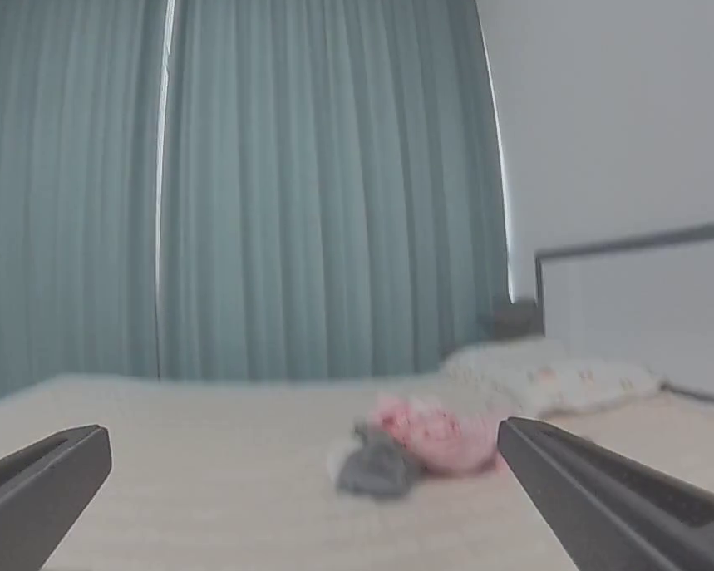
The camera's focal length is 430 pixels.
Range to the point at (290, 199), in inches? About 76.8 in from the camera.
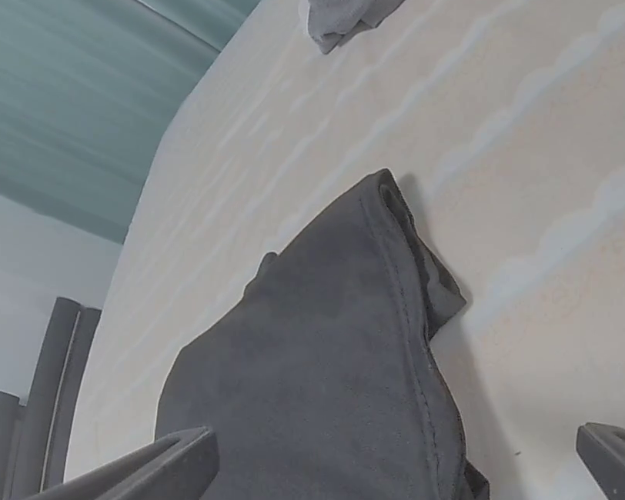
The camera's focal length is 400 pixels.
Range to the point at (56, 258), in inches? About 93.3 in from the camera.
